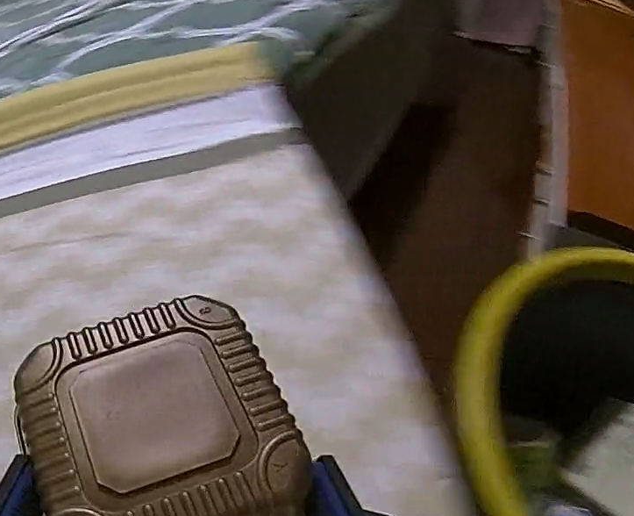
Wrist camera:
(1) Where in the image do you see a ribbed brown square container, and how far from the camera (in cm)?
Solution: (165, 445), 11 cm
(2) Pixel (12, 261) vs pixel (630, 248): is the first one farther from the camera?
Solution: No.
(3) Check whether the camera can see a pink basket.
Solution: No.
